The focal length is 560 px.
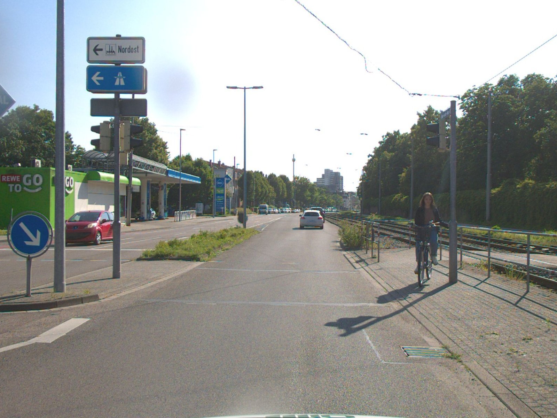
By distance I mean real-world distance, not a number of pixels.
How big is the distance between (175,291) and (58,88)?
3.84 m

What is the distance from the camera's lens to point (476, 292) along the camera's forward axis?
32.4ft

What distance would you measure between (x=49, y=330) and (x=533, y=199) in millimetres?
36338

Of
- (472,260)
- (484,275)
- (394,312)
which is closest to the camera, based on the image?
(394,312)

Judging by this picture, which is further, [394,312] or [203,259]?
[203,259]

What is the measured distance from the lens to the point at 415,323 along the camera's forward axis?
25.0 ft

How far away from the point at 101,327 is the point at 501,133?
61.2m

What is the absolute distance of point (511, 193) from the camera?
135ft

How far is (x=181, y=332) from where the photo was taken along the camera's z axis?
6836mm

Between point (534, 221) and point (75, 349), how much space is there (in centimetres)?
3665

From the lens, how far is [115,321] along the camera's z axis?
7.52 m

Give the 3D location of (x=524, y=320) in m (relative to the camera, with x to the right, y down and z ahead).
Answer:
(3.25, 1.40, 7.42)

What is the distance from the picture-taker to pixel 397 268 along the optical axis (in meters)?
13.9

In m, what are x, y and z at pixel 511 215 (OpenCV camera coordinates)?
(17.13, 0.45, 41.30)

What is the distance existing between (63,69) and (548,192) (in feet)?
108

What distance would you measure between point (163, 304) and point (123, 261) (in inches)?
286

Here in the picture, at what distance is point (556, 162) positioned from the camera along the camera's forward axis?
43.4m

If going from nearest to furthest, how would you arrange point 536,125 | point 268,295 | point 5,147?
point 268,295 < point 536,125 < point 5,147

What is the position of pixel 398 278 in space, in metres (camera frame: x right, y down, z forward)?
(2.59, 1.43, 12.13)

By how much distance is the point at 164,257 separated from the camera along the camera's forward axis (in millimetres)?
16012

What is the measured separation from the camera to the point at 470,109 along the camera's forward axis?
59.2m

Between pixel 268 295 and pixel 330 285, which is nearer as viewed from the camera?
pixel 268 295
